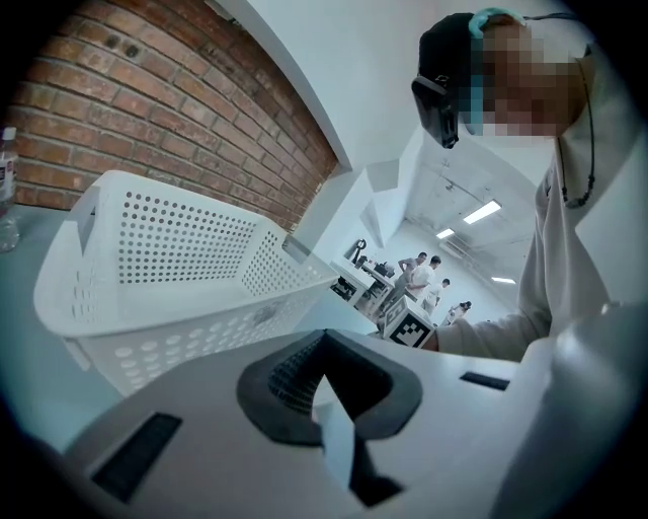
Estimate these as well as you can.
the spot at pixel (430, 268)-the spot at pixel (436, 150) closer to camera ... The spot at pixel (436, 150).
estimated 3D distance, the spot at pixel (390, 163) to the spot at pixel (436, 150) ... 7 feet.
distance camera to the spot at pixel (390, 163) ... 3 feet.
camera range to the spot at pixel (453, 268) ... 15 feet.
